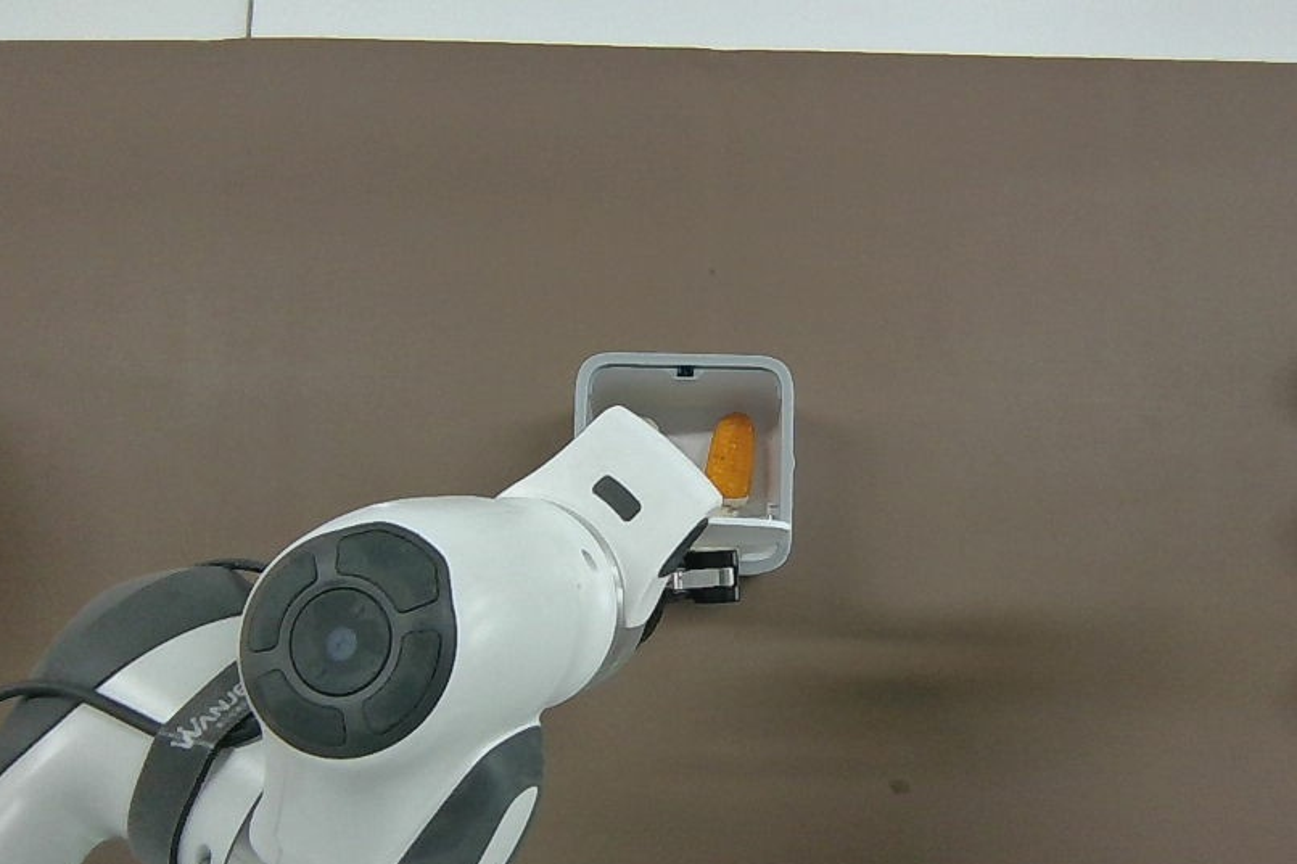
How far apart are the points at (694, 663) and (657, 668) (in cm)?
2.9
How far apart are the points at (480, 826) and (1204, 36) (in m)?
0.903
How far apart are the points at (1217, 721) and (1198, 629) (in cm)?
7.2
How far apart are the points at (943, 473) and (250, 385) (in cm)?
56.1
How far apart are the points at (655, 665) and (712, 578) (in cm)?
29.9
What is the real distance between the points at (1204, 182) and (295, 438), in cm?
77.7
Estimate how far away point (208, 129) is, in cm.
92.0
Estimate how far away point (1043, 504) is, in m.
0.885
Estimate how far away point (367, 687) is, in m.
0.329
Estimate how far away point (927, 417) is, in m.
0.889
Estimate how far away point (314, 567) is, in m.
0.339
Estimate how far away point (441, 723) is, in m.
0.338
